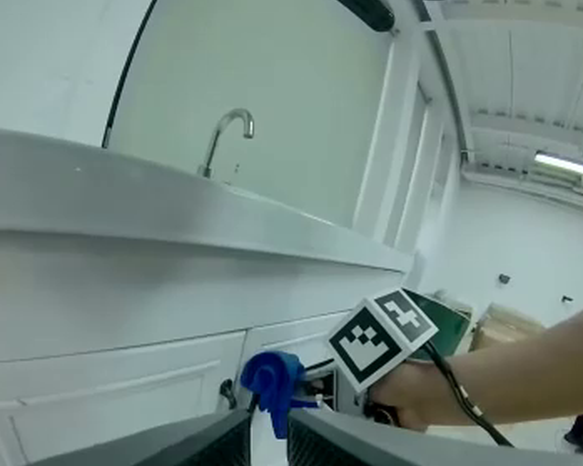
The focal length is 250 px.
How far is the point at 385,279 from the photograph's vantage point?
2.114 ft

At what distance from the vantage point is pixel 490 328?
1.746 meters

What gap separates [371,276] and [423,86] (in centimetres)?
275.9

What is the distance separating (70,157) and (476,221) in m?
5.138

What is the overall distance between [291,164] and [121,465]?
1266mm

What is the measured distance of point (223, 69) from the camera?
875 millimetres

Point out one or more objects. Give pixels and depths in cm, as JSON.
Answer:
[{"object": "faucet", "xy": [214, 142], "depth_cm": 67.6}, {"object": "cloth", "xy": [271, 376], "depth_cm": 26.4}, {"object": "white countertop", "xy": [74, 201], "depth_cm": 11.3}, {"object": "doors", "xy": [107, 401], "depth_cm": 15.8}]

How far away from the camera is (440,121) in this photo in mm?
2671

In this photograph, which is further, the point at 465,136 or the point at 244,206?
the point at 465,136

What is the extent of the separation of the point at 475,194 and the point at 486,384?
201.37 inches

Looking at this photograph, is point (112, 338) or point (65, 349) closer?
point (65, 349)

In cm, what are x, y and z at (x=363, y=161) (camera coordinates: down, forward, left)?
(-51.6, 179.8, -50.4)

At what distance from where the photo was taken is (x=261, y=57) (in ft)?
3.242

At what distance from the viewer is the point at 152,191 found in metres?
0.150

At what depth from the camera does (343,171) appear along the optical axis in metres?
1.617

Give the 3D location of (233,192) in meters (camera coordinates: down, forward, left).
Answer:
(-0.033, 0.200, 0.046)

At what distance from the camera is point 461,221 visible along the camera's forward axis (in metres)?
4.065

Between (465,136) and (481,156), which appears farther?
(481,156)
